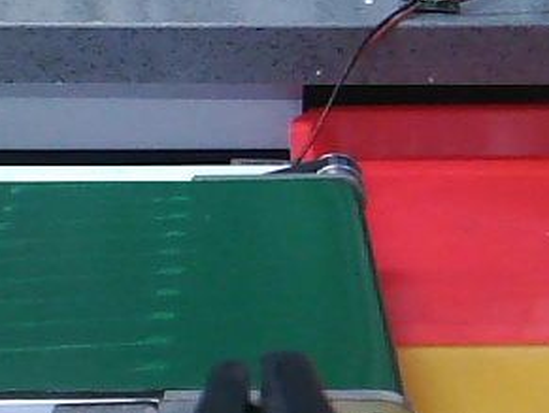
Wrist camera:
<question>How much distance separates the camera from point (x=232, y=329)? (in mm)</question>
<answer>323 millimetres.</answer>
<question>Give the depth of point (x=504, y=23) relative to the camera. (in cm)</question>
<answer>55.3 centimetres.</answer>
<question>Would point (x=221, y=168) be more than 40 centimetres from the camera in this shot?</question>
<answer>Yes.</answer>
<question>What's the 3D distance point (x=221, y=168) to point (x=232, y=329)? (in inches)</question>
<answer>11.0 inches.</answer>
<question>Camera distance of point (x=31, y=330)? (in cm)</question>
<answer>32.1 centimetres.</answer>
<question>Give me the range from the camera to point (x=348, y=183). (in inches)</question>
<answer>16.7 inches.</answer>
